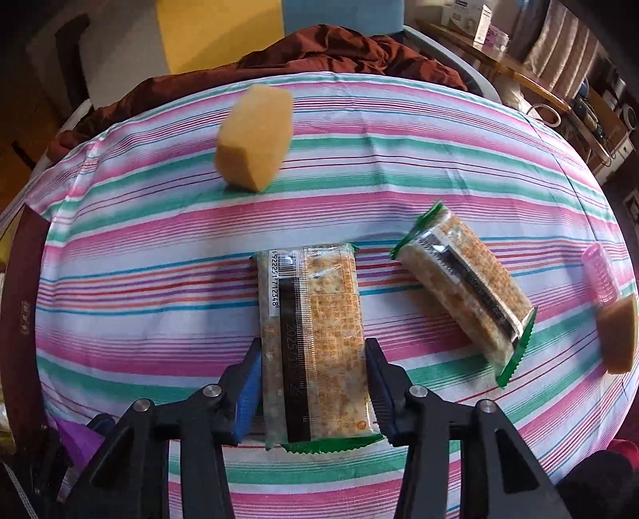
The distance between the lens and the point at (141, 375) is 11.3 centimetres.
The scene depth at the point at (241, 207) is 15.4 centimetres.
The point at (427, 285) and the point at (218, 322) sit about 11.8 centimetres from each other.
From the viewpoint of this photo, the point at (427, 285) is 12.6 centimetres away.
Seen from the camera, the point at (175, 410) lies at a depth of 6.5 centimetres.
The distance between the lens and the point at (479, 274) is 11.6 centimetres.
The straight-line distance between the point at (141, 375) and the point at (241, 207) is 12.7 centimetres.
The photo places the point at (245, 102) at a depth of 11.9 centimetres.
